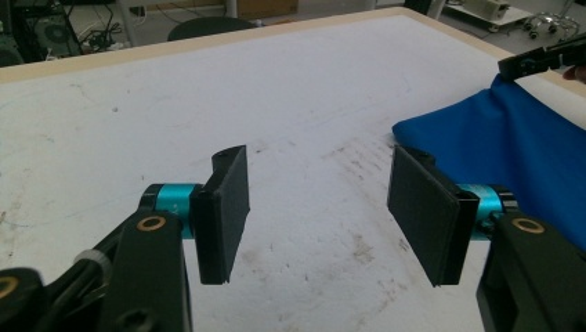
<question>How far into the scene is pixel (496, 38), counting from the camera?
(A) 226.5cm
(B) 114.3cm</question>
<answer>(A)</answer>
<question>How far into the scene is pixel (467, 213), counting from the camera?
(A) 34.0cm
(B) 3.4cm
(C) 7.3cm
(D) 15.8cm</question>
<answer>(C)</answer>
<question>How far into the scene is pixel (232, 303), counting from the camera?
(A) 17.4cm
(B) 36.5cm
(C) 8.3cm</question>
<answer>(A)</answer>
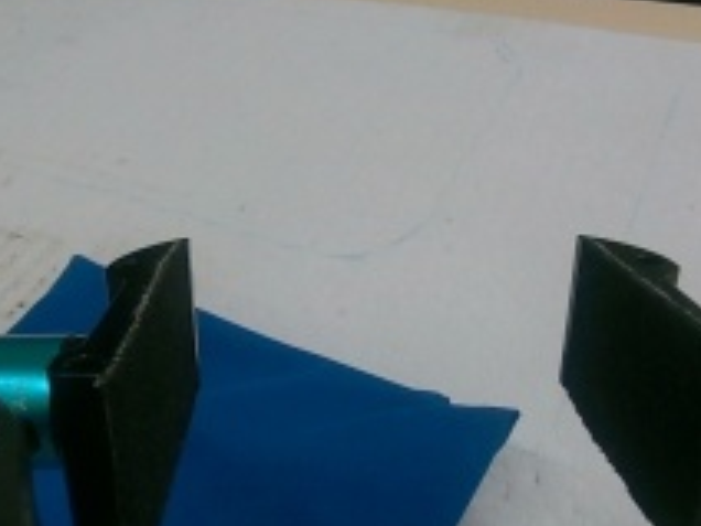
<question>How far into the scene is pixel (14, 276), counting from the camera?
(A) 28.8cm
(B) 17.0cm</question>
<answer>(A)</answer>
<question>How far into the scene is pixel (107, 219), counting from the camera?
(A) 62.1cm
(B) 43.8cm
(C) 21.8cm
(D) 30.9cm</question>
<answer>(D)</answer>
<question>How far into the scene is pixel (381, 137), counting from the camera?
(A) 33.2cm
(B) 51.1cm
(C) 21.6cm
(D) 14.0cm</question>
<answer>(A)</answer>
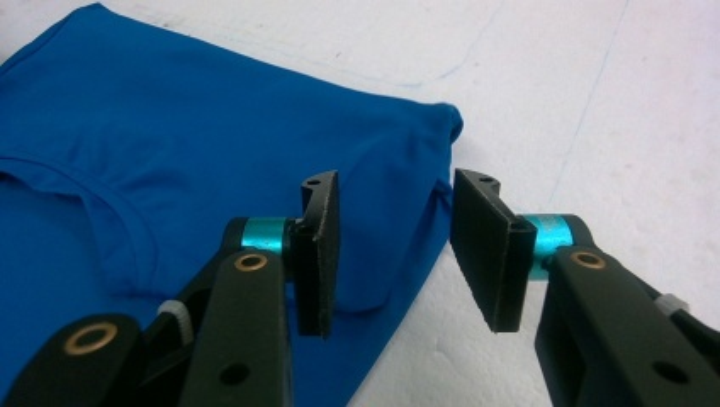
<question>How far into the scene is pixel (34, 262), counting from the camera?
(A) 8.2cm
(B) 3.9cm
(C) 17.1cm</question>
<answer>(C)</answer>
<question>How far into the scene is pixel (153, 175), counting from the camera?
(A) 19.2cm
(B) 9.8cm</question>
<answer>(A)</answer>
<question>How far into the scene is pixel (260, 236), counting from the camera?
(A) 8.3cm
(B) 16.1cm
(C) 31.1cm
(D) 4.3cm</question>
<answer>(A)</answer>
